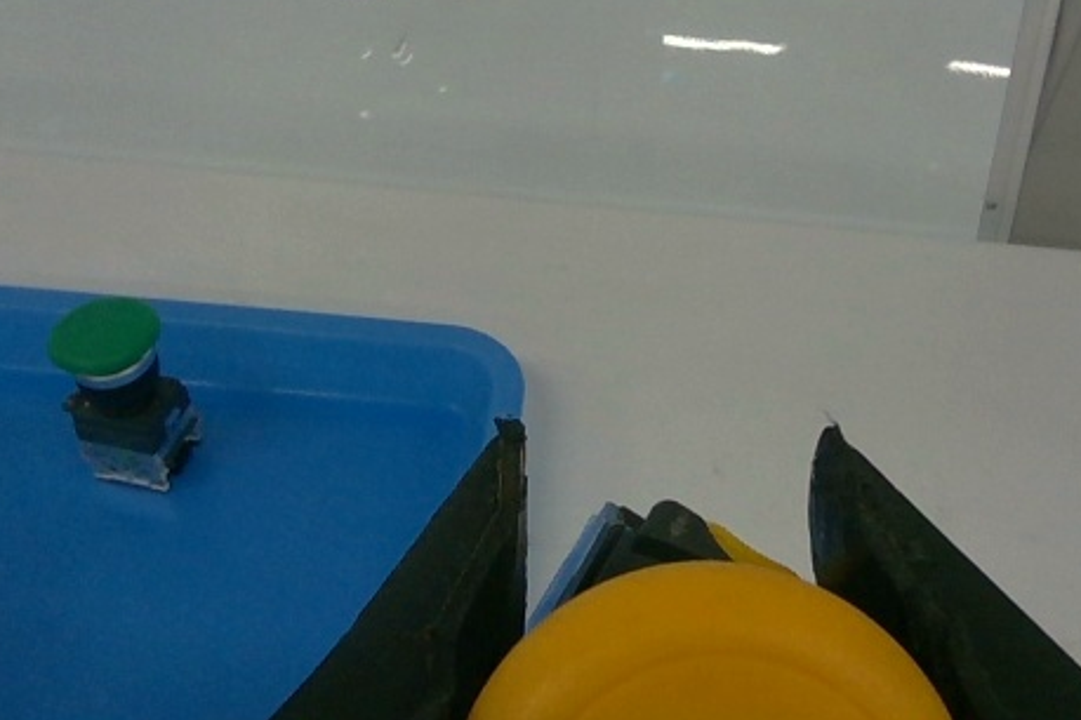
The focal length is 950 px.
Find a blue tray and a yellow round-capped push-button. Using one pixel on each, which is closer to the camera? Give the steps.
Blue tray: at (34, 627), depth ~ 33.3 cm
Yellow round-capped push-button: at (684, 678), depth ~ 6.5 cm
Comparison: 6.5 < 33.3
Answer: yellow round-capped push-button
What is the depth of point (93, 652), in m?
0.327
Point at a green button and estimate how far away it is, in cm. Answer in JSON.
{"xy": [102, 337], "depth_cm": 33.9}
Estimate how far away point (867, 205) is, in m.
0.571
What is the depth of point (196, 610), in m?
0.340
